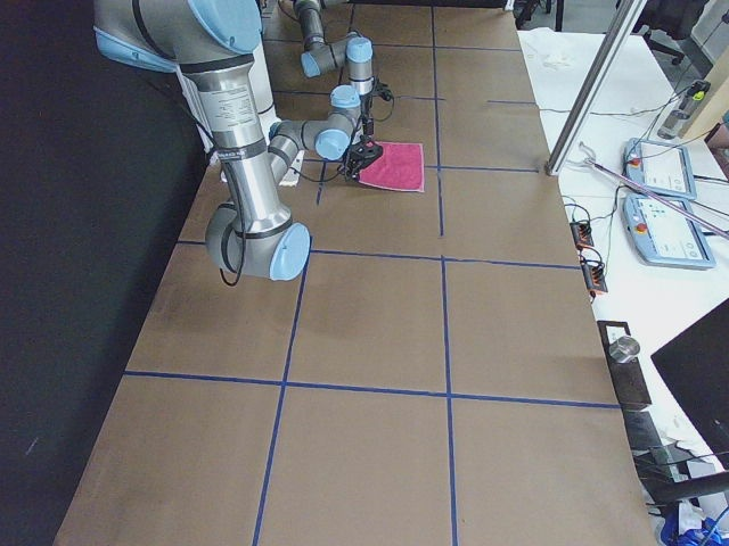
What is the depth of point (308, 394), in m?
1.006
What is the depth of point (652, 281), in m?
1.311
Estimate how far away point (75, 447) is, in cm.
102.5
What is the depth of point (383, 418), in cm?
97.6
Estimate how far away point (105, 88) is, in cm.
98.5
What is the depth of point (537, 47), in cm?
212.2
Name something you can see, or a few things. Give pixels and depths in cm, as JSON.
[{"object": "silver metal cup", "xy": [625, 348], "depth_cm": 108.6}, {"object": "black office chair", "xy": [663, 22], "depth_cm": 300.5}, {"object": "long grabber stick tool", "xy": [592, 159], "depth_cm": 161.8}, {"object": "aluminium frame post", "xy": [628, 18], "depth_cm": 101.5}, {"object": "black computer monitor", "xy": [696, 362], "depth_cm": 87.9}]
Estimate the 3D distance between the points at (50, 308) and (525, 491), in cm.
107.2
